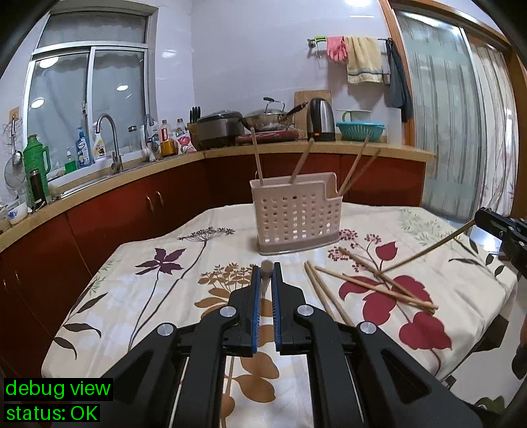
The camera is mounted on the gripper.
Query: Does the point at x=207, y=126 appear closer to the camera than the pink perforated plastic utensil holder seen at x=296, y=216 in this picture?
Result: no
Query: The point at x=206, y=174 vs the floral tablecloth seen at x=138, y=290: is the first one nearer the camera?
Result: no
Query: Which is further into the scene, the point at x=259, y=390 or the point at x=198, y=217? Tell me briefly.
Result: Probably the point at x=198, y=217.
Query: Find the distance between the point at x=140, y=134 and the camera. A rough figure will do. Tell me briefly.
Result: About 46 inches from the camera.
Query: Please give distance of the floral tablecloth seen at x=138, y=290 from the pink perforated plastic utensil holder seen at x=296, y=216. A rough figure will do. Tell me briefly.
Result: The distance is about 14 inches.
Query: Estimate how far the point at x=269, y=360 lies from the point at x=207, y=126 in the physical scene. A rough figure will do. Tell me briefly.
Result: I'd say 48 inches.
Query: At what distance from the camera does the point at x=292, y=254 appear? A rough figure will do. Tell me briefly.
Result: Its depth is about 16 inches.
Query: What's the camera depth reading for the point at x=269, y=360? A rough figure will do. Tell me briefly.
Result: Close to 8 inches.
